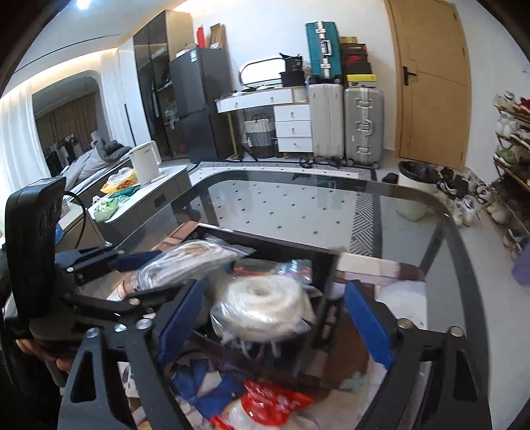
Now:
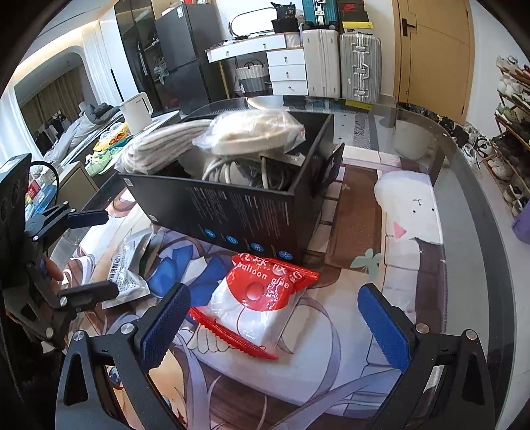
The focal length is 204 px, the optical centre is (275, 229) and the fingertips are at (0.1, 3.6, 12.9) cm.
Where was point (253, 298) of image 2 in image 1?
[262, 418]
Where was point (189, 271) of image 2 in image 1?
[205, 382]
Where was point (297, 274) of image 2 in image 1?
[296, 403]
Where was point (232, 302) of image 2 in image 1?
[246, 421]
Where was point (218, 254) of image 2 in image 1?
[231, 372]
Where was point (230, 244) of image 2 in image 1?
[241, 366]
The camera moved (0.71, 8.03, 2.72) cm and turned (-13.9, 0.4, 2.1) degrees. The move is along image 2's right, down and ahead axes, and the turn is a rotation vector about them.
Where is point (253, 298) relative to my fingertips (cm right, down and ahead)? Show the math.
Match in image 1: (262, 418)
Lens distortion: too large to triangulate
Estimated depth ~ 11.6 cm
Right of the camera ~ -1.3 cm
Down from the camera ~ 4.1 cm
From the fingertips = (right, down, depth) - fingertips = (-1.3, 4.1, 11.6) - (0.1, 3.6, 12.9) = (-1.4, 0.5, -1.3) cm
Between the fingers? yes
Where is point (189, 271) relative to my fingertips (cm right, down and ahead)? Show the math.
Match in image 1: (205, 382)
Lens distortion: too large to triangulate
Estimated depth ~ 15.9 cm
Right of the camera ~ -7.3 cm
Down from the camera ~ 3.5 cm
From the fingertips = (right, down, depth) - fingertips = (-7.3, 3.5, 15.9) - (0.1, 3.6, 12.9) = (-7.4, -0.1, 3.0) cm
Between the fingers? no
